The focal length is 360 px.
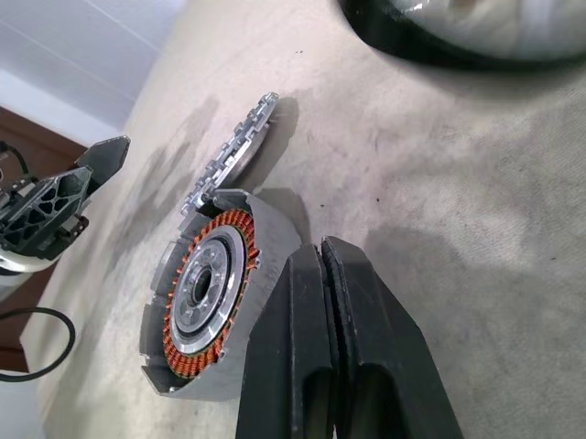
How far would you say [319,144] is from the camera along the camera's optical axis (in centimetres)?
16.9

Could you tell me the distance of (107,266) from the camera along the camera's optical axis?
367 millimetres

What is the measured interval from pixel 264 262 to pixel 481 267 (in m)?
0.071

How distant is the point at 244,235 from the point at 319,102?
0.265 feet

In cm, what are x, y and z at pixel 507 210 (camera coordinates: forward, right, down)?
(9.3, 5.7, -0.2)

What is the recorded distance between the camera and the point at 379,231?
122 mm

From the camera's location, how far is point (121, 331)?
0.265 meters

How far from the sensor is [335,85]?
6.96 inches

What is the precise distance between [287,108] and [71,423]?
11.31 inches

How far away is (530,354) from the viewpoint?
0.255 feet

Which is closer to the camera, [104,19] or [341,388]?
[341,388]

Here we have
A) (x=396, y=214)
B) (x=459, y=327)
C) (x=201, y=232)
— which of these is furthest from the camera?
(x=201, y=232)

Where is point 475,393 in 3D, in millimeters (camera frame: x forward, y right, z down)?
(82, 43, 40)

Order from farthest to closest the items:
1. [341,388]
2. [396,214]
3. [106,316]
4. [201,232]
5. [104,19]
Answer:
[104,19], [106,316], [201,232], [396,214], [341,388]

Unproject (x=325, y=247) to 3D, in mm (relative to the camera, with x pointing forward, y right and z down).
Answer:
(87, 9, 7)

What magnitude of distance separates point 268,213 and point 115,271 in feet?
0.814

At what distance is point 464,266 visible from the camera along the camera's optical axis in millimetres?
95

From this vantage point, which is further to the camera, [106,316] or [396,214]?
[106,316]

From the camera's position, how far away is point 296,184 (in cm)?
17.2

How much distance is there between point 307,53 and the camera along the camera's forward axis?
212 mm

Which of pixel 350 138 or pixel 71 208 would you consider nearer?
pixel 350 138

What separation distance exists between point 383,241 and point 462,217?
1.05 inches
